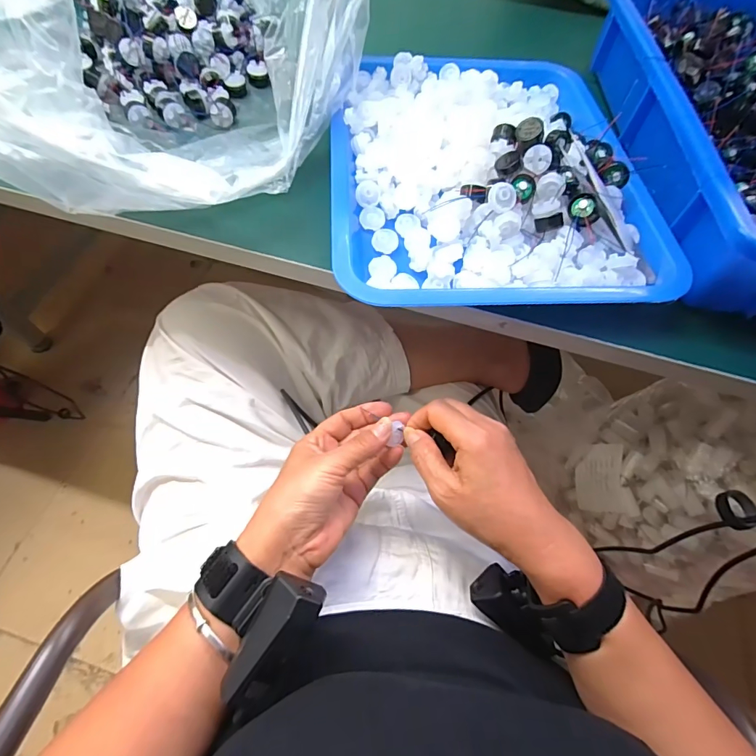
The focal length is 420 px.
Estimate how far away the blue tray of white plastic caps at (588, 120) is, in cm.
36.2
